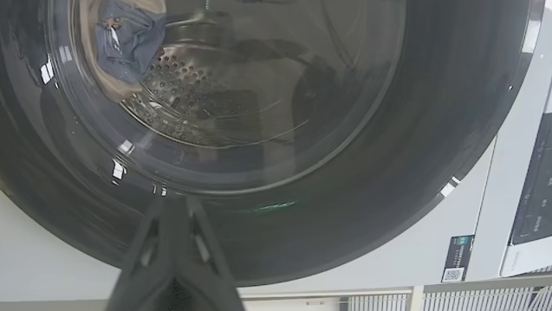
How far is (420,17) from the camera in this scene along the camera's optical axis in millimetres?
362

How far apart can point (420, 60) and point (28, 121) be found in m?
0.34

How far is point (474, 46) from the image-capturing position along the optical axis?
0.36 meters

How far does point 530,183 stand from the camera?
18.61 inches

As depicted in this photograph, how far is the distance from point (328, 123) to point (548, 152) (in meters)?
0.22

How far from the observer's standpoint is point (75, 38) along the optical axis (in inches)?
13.97

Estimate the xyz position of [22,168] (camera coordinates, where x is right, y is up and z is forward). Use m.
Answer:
(-0.229, -0.012, 0.351)

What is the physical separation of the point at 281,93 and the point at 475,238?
265 millimetres

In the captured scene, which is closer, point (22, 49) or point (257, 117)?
point (22, 49)

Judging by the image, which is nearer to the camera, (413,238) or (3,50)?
(3,50)

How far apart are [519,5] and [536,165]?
18.9 centimetres

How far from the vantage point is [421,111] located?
389 mm

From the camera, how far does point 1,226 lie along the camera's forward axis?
1.374 ft

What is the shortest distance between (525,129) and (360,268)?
20.8cm

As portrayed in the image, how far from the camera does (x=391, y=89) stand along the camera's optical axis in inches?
15.35

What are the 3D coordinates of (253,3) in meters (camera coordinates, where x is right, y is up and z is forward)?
(-0.020, 0.131, 0.371)

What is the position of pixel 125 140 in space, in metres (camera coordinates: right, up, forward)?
(-0.151, 0.015, 0.411)

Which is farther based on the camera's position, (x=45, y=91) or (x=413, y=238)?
(x=413, y=238)

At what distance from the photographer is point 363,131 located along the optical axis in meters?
0.41

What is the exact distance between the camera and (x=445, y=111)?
38.3 cm

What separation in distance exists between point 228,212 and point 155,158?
0.305 ft
